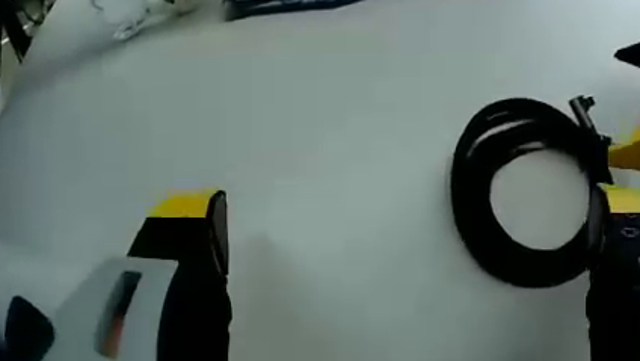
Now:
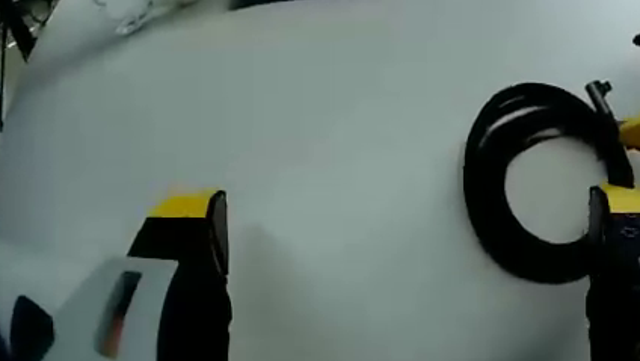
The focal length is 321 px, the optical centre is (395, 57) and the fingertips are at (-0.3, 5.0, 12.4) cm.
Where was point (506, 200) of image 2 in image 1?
[492, 209]
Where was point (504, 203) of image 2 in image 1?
[490, 212]
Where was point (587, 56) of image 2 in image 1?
[576, 71]
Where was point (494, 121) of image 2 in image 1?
[481, 134]
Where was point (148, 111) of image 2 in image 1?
[146, 116]
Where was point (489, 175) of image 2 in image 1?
[476, 186]
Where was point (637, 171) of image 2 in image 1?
[619, 183]
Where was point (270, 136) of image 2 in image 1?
[267, 144]
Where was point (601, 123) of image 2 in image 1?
[584, 136]
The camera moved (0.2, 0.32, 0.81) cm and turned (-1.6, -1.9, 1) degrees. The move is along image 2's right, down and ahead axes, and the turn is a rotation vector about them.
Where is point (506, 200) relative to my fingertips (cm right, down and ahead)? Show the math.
In image 1: (492, 209)
Lens distortion: too large to triangulate
Depth ≈ 13.6 cm
Right of the camera ≈ 5.3 cm
Down from the camera ≈ 6.8 cm
From the fingertips = (right, down, depth) - fingertips = (5.3, 6.8, 13.6) - (-0.3, 5.0, 12.4) = (5.6, 1.8, 1.2) cm
Between the fingers? no
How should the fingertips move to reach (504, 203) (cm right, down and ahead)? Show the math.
In image 1: (490, 212)
Lens distortion: too large to triangulate
Depth ≈ 13.5 cm
Right of the camera ≈ 5.2 cm
Down from the camera ≈ 6.9 cm
From the fingertips = (right, down, depth) - fingertips = (5.2, 6.9, 13.5) - (-0.3, 5.0, 12.4) = (5.5, 1.9, 1.1) cm
Between the fingers? no
